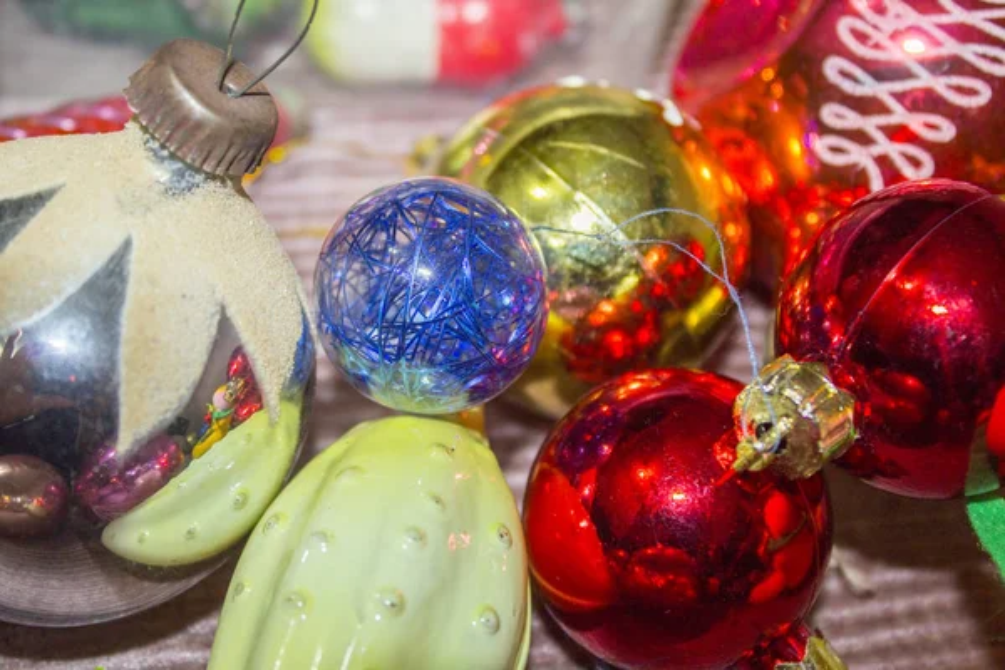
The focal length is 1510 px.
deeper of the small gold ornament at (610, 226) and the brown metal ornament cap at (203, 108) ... the small gold ornament
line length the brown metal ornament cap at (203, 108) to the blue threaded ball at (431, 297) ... 1.4 inches
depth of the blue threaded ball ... 7.2 inches
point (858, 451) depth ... 7.2 inches
